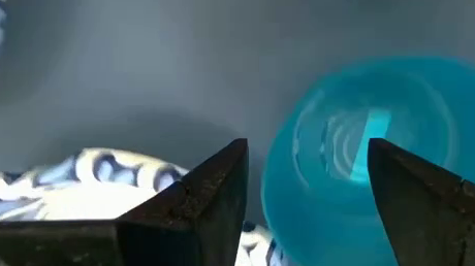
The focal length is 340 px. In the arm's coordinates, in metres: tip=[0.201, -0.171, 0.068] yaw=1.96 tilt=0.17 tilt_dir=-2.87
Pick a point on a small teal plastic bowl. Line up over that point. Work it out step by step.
Small teal plastic bowl: at (422, 119)
Spot straight below the gripper: (294, 106)
Error right in the image: about 0.072 m
Error up in the image: about -0.007 m
Image right, in the arm's axes = (cos(yaw), sin(yaw)) = (cos(1.96), sin(1.96)) = (-0.379, 0.925)
Image up, in the arm's axes = (-sin(yaw), cos(yaw)) = (-0.925, -0.379)
Move = error right * image right + error up * image up = 0.072 * (-0.379, 0.925) + (-0.007) * (-0.925, -0.379) = (-0.021, 0.069) m
New position = tip + move = (0.201, -0.171) + (-0.021, 0.069) = (0.180, -0.102) m
Distance to move = sqrt((-0.021)^2 + 0.069^2) = 0.072 m
Lined up before moving (within 0.02 m)? 0.072 >= 0.02, so no
